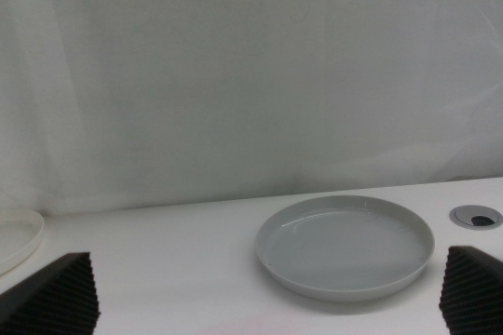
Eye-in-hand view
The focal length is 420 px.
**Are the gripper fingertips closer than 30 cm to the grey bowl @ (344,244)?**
No

